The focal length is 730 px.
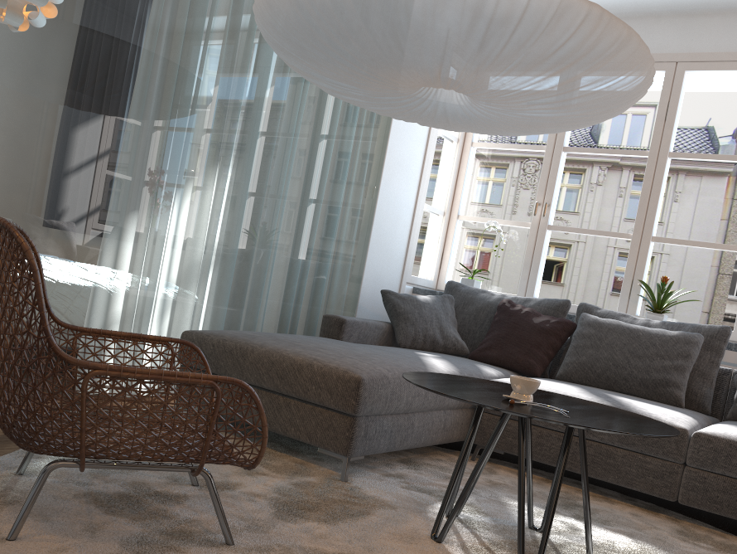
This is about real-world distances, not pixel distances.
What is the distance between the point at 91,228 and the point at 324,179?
148cm

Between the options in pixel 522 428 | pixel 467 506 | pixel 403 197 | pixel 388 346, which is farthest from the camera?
pixel 403 197

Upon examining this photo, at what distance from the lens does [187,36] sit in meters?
3.24

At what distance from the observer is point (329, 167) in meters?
4.16

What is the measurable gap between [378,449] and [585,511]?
2.98ft

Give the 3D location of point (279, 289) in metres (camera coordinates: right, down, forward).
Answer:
(-0.48, 0.07, 3.95)

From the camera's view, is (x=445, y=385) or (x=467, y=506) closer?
(x=445, y=385)

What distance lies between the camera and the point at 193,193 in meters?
3.38

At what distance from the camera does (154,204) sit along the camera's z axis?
3.21 metres

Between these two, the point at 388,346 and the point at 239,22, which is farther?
the point at 388,346

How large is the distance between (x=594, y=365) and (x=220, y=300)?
1939 millimetres

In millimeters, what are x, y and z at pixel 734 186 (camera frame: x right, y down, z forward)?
(27351, -6754, 54527)

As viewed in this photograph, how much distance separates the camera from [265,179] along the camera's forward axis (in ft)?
12.3

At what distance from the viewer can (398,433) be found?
2898 mm

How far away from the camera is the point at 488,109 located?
2767 mm

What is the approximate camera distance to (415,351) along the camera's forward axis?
3.97m

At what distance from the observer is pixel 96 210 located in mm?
2981

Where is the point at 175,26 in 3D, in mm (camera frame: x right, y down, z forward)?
(-809, -1045, 3184)

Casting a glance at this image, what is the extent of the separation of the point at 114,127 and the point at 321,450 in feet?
5.00

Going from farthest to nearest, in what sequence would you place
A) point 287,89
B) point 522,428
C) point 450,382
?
1. point 287,89
2. point 450,382
3. point 522,428

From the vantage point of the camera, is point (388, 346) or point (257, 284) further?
point (388, 346)

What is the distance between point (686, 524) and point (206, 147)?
2641 millimetres

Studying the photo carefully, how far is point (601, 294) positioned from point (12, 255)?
6170cm
